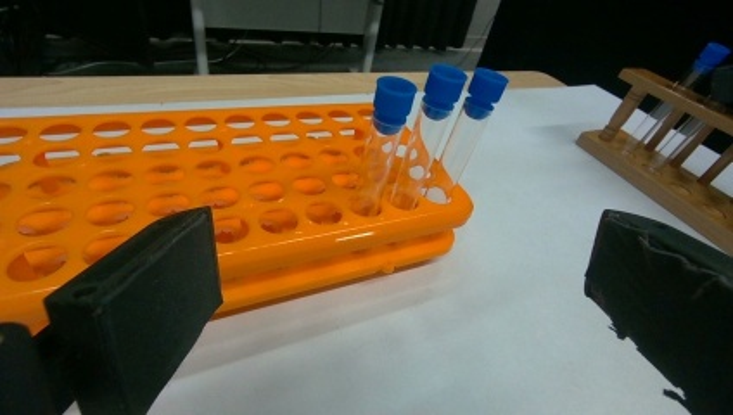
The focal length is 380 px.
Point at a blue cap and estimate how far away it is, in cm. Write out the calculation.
Pixel: (395, 89)
Opposite edges: (387, 134), (398, 78)
Span in pixels = sqrt((398 - 387)^2 + (134 - 78)^2) = 57 px
Physical span: about 2.2 cm
Distance from the camera = focal length * physical span / span in pixels = 380 * 2.2 / 57 = 14.7 cm
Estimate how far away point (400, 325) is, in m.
0.200
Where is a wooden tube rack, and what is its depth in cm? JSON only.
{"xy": [683, 191], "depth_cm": 34.4}
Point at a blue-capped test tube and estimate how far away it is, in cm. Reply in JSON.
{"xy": [446, 76], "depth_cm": 15.3}
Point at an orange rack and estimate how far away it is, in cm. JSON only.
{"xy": [102, 172], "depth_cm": 17.8}
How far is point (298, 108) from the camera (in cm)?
25.5
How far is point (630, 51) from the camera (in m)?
1.014
